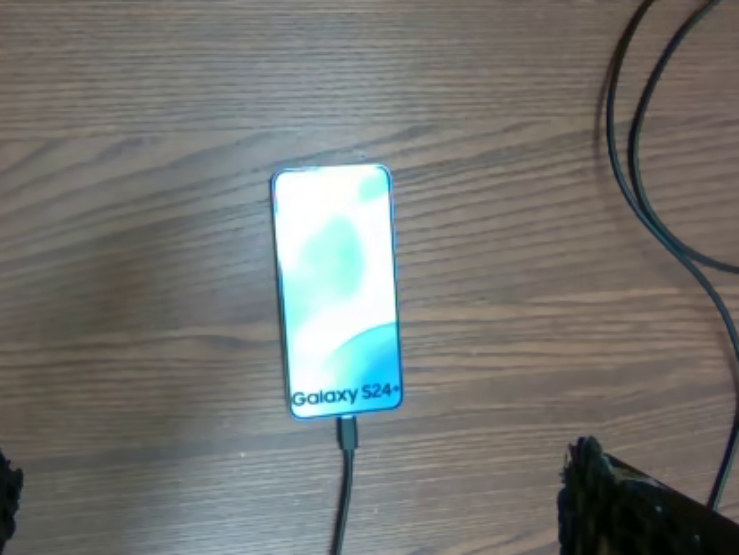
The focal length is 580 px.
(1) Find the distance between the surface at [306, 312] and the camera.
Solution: 36 cm.
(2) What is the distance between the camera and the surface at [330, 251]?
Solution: 37 cm.
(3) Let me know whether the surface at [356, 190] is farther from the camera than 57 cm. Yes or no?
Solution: No.
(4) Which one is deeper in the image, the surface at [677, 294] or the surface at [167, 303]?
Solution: The surface at [677, 294].
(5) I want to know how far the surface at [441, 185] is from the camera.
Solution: 39 cm.
